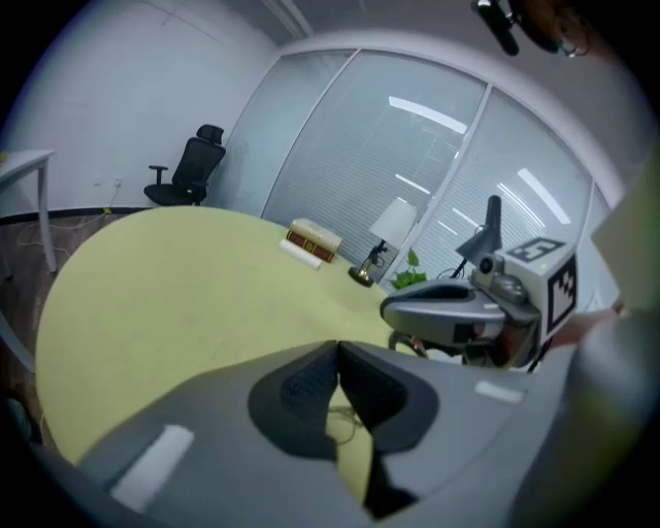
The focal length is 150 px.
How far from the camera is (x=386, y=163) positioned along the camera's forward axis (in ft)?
2.731

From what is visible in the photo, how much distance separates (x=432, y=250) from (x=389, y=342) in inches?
26.60

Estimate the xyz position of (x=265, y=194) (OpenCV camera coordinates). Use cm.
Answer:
(-57.9, -58.9, 121.5)

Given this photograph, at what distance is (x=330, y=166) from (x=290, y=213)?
0.454m

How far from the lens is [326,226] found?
103.2 cm

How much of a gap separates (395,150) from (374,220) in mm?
470

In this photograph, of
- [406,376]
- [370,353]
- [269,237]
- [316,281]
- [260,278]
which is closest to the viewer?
[406,376]

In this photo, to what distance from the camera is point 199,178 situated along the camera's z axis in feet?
4.161

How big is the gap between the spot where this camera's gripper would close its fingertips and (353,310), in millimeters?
341

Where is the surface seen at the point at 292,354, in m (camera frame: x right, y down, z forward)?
(-0.024, 0.054, 0.082)

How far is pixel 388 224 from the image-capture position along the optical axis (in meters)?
0.589

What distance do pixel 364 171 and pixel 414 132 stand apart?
41.6cm

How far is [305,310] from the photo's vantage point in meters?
0.336

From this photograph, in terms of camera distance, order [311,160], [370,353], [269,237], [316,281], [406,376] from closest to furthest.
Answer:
[406,376]
[370,353]
[316,281]
[269,237]
[311,160]

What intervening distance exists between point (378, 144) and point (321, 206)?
0.560 meters

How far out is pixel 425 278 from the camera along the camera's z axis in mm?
438

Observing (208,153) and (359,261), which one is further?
(208,153)

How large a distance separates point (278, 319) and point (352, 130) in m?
1.203

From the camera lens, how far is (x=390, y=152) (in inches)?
31.96

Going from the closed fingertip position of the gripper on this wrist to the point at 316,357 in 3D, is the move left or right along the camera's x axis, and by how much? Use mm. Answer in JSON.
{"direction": "left", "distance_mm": 18}

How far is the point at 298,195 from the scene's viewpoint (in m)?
1.089

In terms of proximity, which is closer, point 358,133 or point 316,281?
point 316,281

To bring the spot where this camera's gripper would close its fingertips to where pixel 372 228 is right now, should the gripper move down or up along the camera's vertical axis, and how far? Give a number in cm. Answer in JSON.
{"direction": "up", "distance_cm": 19.6}

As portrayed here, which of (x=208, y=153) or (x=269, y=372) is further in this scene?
(x=208, y=153)

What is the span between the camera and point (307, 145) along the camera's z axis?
39.84 inches

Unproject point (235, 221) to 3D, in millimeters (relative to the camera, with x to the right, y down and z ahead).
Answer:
(-391, -167, 556)

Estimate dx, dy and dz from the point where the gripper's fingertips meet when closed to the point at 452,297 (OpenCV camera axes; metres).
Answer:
(0.124, -0.015, 0.035)
